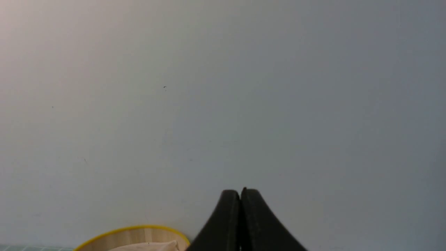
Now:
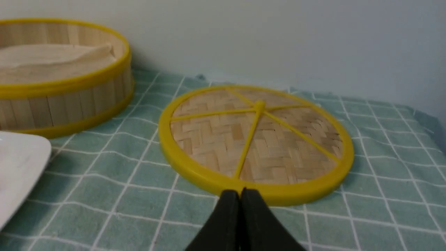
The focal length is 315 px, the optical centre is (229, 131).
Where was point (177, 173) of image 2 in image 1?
out of view
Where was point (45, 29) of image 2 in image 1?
[129, 234]
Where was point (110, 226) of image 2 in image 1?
out of view
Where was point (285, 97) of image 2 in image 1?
out of view
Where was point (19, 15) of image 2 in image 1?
[110, 225]
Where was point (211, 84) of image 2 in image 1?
out of view
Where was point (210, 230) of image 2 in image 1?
on the gripper
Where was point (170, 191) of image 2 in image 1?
out of view
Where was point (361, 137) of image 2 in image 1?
out of view
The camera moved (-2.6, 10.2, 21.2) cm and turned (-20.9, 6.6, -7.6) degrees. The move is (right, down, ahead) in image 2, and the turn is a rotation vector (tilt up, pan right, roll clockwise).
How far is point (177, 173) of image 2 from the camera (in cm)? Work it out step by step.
Same point in image 1: out of view, so can't triangulate
Estimated depth ~ 35.8 cm
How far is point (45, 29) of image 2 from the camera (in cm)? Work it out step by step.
Same point in image 1: (129, 234)
Lens distortion: small
Without the rotation = (129, 234) rotated by (20.9, -6.6, 7.6) degrees = (87, 101)
Shift in y = 101 - 29 = 72 px
Pixels from centre = 101 - 131 = -30 px
Depth = (focal length * move down - pixels from centre * move ahead) / shift = (315 * 10.2 - (-30) * 21.2) / 72 = (3213 - (-636)) / 72 = 3849 / 72 = 53.5 cm
